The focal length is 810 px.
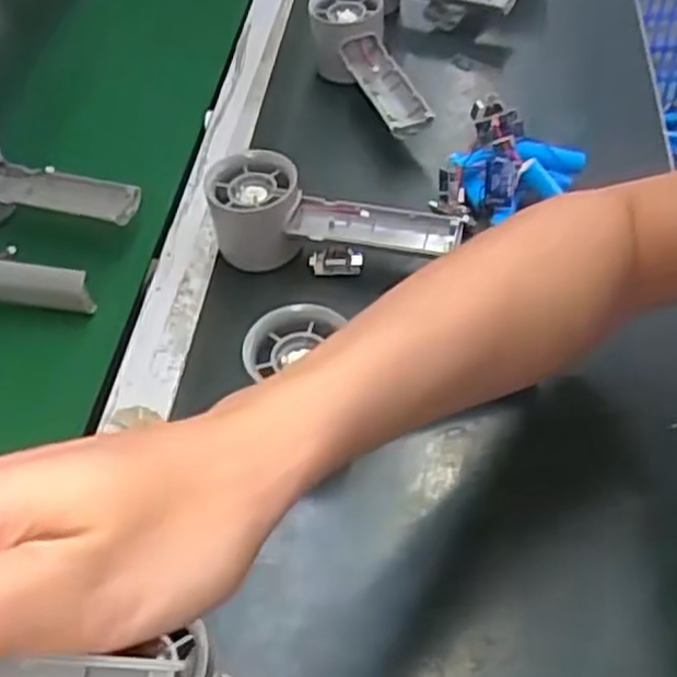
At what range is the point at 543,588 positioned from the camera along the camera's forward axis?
0.380 m

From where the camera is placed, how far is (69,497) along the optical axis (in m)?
0.179

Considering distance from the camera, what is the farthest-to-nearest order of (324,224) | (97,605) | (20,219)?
(20,219), (324,224), (97,605)

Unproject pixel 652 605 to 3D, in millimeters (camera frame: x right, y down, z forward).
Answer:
(143, 121, 370)

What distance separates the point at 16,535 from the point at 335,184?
56.7cm

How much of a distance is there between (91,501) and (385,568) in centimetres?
23.7

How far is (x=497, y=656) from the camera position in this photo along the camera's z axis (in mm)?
364

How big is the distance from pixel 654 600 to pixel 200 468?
0.859 feet

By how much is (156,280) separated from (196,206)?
6.8 centimetres

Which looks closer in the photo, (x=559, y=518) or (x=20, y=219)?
(x=559, y=518)

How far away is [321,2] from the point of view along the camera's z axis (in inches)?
24.42

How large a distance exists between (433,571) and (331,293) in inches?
7.75

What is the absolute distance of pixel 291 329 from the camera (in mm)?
429

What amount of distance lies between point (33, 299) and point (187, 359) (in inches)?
4.32

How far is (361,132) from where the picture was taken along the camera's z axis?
66.2cm

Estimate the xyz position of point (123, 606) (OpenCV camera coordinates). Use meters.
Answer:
(-0.046, 0.058, 0.177)

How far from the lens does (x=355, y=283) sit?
20.47 inches

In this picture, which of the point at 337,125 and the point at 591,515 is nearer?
the point at 591,515

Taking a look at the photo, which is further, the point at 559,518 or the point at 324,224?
the point at 324,224

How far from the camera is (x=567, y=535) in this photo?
0.394 m

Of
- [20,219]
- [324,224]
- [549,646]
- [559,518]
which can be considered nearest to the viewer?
[549,646]

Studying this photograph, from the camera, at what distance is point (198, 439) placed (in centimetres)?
21.3

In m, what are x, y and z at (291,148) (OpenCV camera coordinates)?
(-0.040, -0.161, 0.685)
